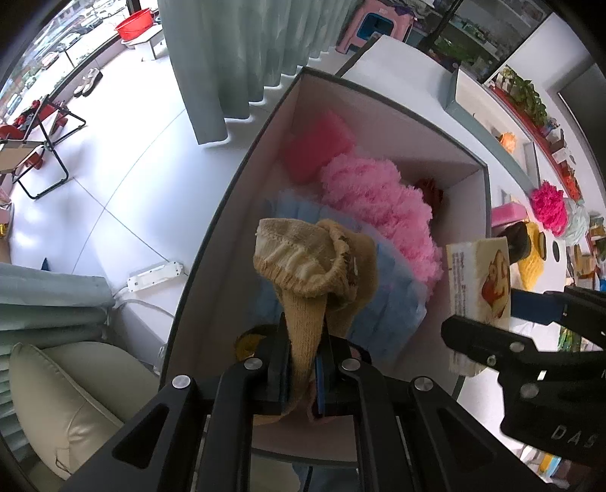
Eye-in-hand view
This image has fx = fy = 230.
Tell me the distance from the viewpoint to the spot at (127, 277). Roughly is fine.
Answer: 0.65 m
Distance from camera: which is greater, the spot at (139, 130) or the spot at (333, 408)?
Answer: the spot at (139, 130)
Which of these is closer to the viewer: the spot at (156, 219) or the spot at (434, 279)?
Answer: the spot at (434, 279)
